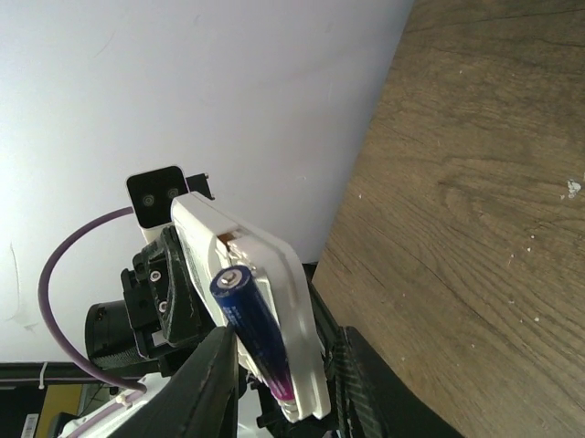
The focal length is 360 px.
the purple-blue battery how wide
0.4 inches
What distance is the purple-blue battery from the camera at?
3.3 inches
